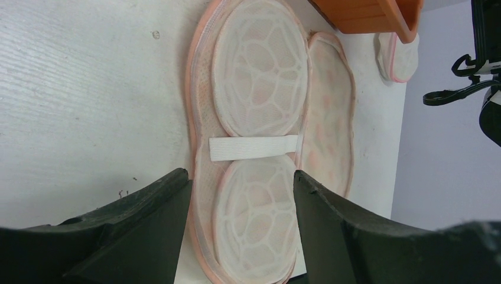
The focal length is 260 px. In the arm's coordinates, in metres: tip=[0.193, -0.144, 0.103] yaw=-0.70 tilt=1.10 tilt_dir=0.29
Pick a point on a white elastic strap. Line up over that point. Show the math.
White elastic strap: at (230, 148)
Going straight down, the gripper lands at: (160, 160)
Error right in the image ≈ 0.067 m
Error up in the image ≈ 0.009 m
Image right, in the arm's axes = (cos(yaw), sin(yaw)) = (cos(-0.70), sin(-0.70)) = (0.765, -0.644)
Image up, in the arm's axes = (-sin(yaw), cos(yaw)) = (0.644, 0.765)
Move = error right × image right + error up × image up = 0.067 × (0.765, -0.644) + 0.009 × (0.644, 0.765) = (0.057, -0.036) m
New position = tip + move = (0.193, -0.144) + (0.057, -0.036) = (0.250, -0.180) m
Length of the move = √(0.057² + (-0.036)²) = 0.067 m
Already lined up (within 0.02 m)? 0.067 ≥ 0.02, so no
